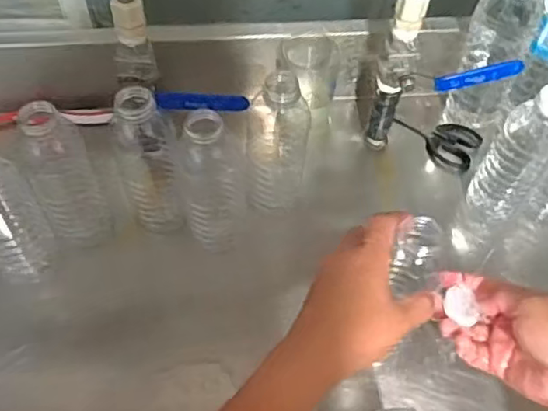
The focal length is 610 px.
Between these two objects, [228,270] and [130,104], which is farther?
[228,270]

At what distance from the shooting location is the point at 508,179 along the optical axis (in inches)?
23.35

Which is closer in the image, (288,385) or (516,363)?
(288,385)

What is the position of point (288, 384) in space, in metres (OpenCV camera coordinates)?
(0.009, 0.105, 0.366)

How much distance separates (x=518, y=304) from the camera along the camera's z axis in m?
0.46

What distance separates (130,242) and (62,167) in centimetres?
13.7

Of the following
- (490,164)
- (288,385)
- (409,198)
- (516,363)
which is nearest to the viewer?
(288,385)

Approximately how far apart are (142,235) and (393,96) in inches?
11.83

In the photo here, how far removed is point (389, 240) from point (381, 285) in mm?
40

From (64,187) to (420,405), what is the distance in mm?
370

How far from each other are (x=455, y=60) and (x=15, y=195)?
1.595 ft

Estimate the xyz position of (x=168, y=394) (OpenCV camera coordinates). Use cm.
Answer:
(-9.2, 16.5, 54.6)

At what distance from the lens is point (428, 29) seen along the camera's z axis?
0.66 meters

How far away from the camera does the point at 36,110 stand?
1.617 ft

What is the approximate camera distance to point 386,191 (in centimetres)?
68.4

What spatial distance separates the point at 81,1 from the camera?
687mm

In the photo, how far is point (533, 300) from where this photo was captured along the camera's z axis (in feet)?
1.49

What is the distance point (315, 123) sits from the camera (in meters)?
0.67

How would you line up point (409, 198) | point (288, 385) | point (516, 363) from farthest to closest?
point (409, 198), point (516, 363), point (288, 385)

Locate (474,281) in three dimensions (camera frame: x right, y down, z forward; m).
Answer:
(0.168, 0.064, 0.511)

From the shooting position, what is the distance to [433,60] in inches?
27.38

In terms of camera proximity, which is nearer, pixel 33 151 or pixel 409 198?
pixel 33 151

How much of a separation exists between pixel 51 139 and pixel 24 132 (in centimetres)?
2.4
